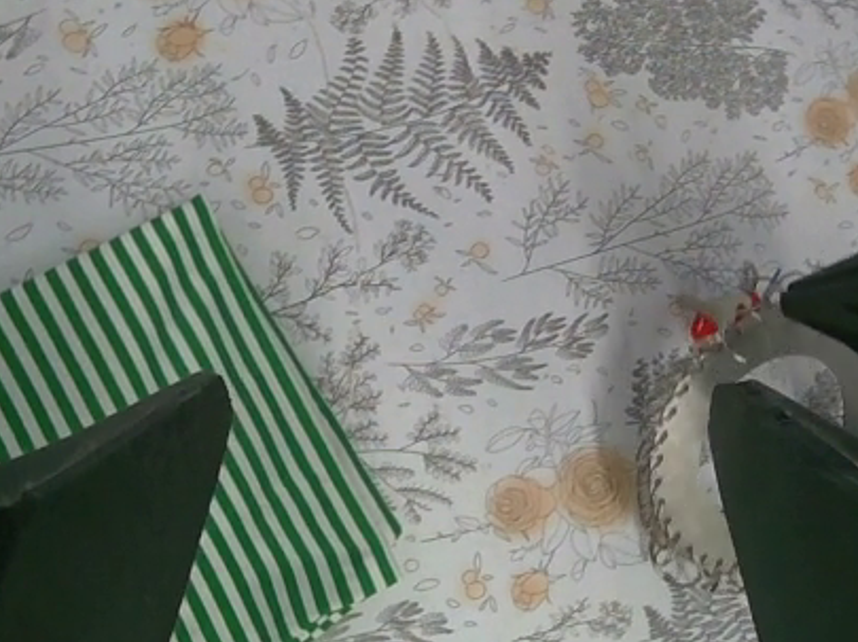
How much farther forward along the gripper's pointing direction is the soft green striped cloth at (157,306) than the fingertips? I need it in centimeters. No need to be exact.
Still 14 centimeters.
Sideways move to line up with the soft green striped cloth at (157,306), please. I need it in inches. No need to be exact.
Close to 5 inches to the left.
